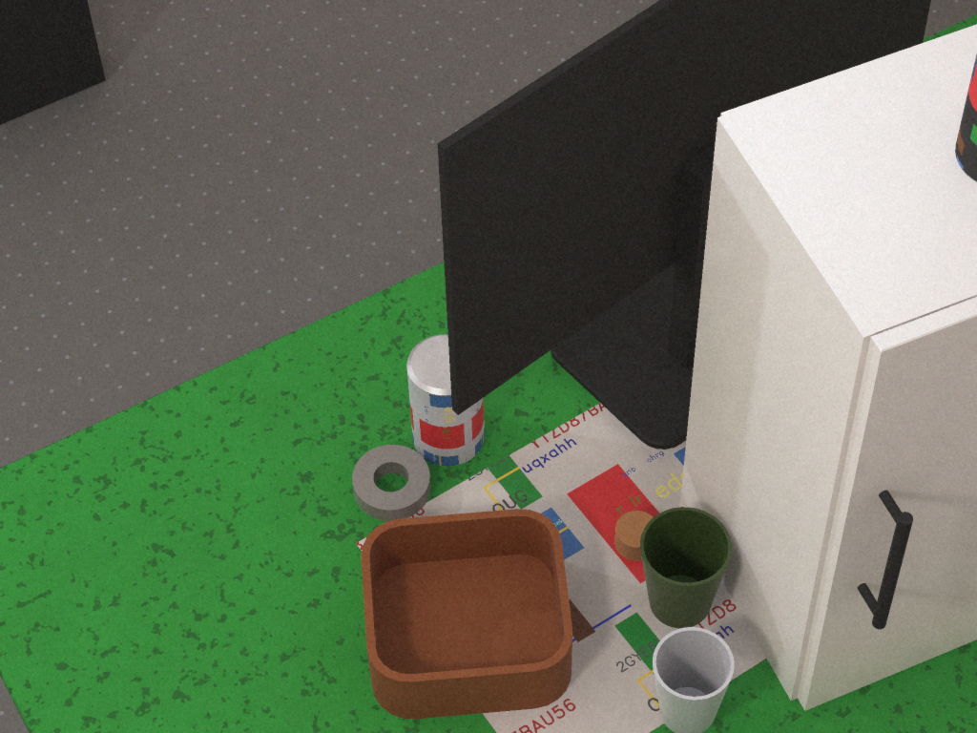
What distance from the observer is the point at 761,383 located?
169.6 centimetres

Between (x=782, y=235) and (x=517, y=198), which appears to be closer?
(x=782, y=235)

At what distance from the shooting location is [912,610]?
1.823 m

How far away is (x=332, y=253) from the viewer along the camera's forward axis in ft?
9.758

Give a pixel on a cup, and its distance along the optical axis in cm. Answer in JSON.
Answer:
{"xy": [692, 676], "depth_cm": 189.5}

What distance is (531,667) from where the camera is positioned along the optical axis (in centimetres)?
184.9

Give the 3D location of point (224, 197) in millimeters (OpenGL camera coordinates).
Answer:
(-358, 230, -3034)

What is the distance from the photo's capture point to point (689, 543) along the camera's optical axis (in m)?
1.937

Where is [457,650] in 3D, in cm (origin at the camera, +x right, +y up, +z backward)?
(-2.7, -24.5, -193.3)

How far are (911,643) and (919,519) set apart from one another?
218mm

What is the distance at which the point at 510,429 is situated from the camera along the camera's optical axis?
2.070 m

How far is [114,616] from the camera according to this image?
77.26 inches

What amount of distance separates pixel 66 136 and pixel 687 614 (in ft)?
4.935

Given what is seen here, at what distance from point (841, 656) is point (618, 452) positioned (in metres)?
0.318

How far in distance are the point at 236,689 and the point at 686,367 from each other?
0.517 metres

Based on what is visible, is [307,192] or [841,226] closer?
[841,226]

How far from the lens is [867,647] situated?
1844 millimetres

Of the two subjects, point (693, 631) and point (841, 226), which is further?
point (693, 631)
